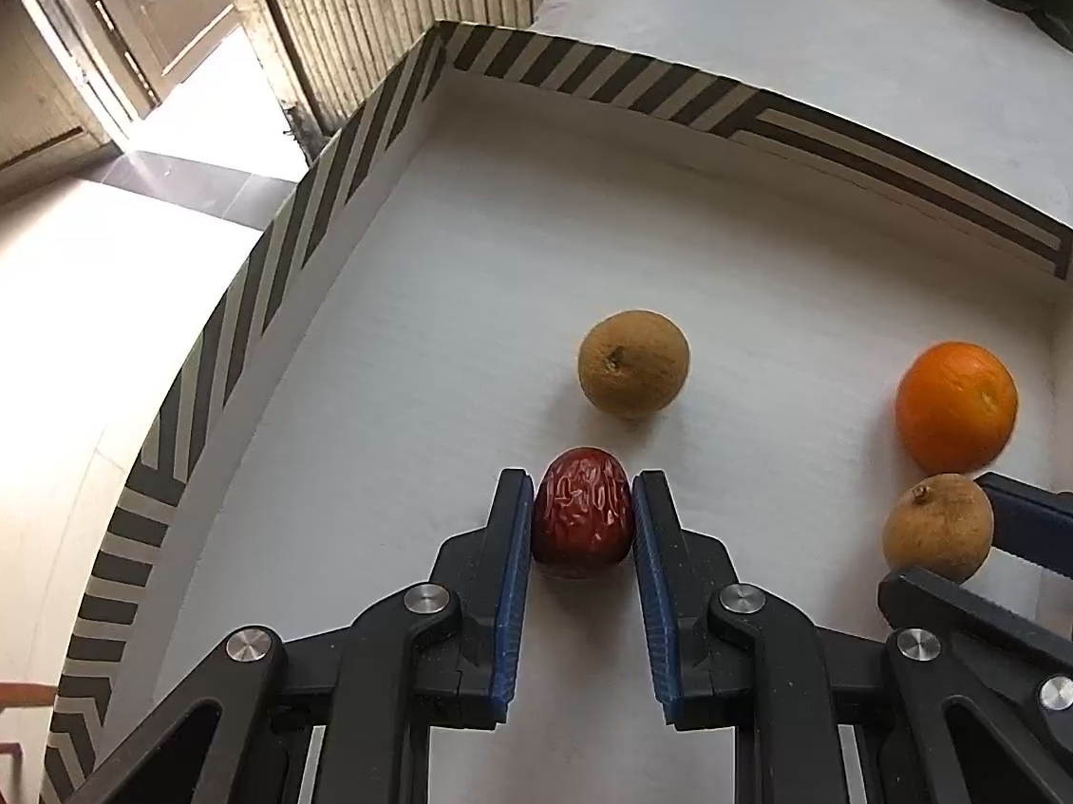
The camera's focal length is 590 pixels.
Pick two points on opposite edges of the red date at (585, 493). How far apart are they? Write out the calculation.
Physical size ≈ 2.7 cm
Edge pixels: (580, 575), (588, 447)
Size in the image = √((588 - 580)² + (575 - 447)²) = 128 px
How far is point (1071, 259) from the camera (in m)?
0.133
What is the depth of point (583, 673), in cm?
11.4
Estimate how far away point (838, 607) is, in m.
0.119
